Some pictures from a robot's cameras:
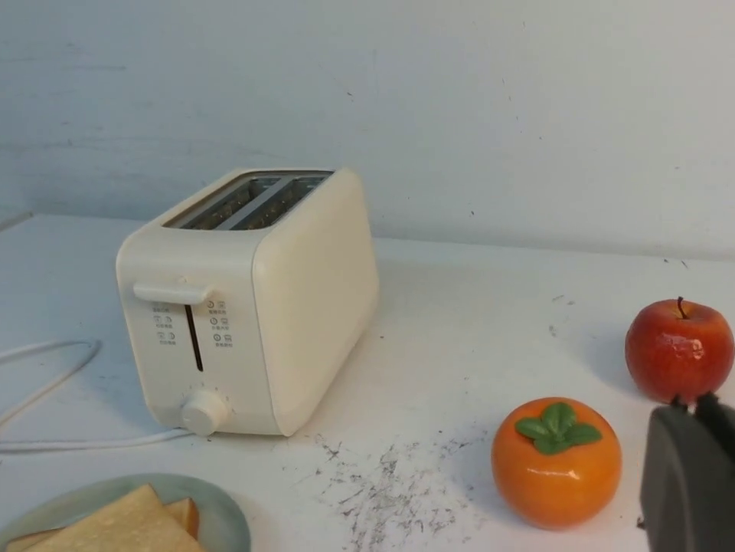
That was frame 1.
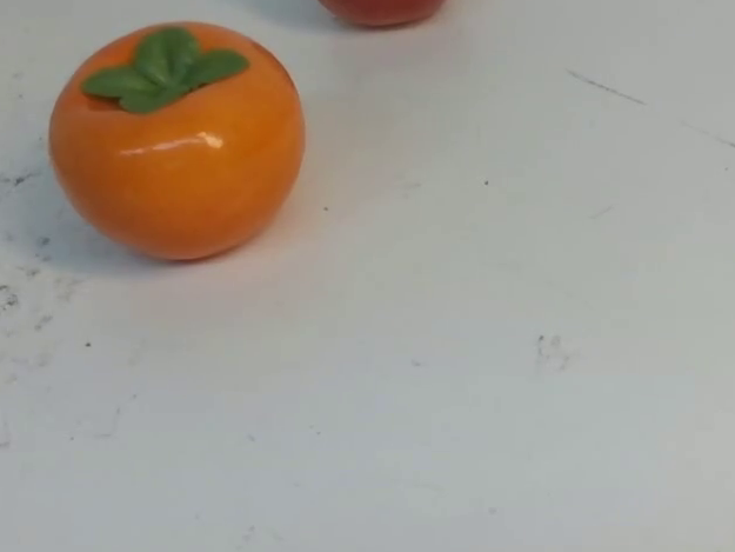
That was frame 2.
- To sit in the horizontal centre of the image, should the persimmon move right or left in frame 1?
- left
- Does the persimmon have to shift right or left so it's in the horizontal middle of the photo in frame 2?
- right
